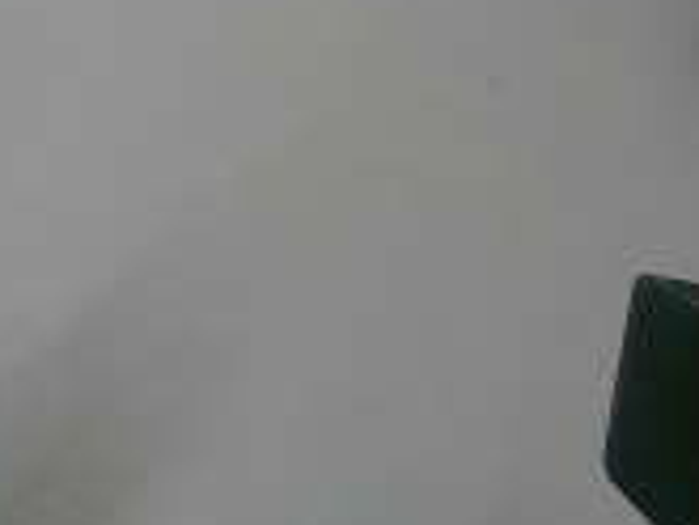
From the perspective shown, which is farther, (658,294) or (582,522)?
(582,522)

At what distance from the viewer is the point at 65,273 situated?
0.17m

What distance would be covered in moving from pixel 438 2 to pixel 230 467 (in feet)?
0.49

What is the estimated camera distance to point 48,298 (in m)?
0.16

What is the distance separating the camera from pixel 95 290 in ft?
0.56

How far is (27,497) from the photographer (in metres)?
0.14

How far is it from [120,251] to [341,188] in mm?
56

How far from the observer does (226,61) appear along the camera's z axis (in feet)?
0.70

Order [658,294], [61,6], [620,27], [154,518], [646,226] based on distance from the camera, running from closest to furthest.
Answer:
1. [658,294]
2. [154,518]
3. [61,6]
4. [646,226]
5. [620,27]

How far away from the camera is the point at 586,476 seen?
200 millimetres

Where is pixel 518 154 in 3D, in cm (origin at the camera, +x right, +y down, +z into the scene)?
(4.0, -2.6, 24.2)

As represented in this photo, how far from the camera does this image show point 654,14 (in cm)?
30.3

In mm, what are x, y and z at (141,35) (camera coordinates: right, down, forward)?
(-47, -52, 207)

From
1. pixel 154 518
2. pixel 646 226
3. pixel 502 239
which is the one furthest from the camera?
pixel 646 226

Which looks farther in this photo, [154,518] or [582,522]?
[582,522]

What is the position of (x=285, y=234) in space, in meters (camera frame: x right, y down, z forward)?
(-0.014, -0.006, 0.197)

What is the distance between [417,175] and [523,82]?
2.11 inches

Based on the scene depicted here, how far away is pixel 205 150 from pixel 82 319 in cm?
5.1

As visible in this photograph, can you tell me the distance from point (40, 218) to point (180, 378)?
42mm

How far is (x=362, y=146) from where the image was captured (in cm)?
22.0

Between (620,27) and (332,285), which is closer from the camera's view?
(332,285)

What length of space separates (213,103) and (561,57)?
11.1 cm

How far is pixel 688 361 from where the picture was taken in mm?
99
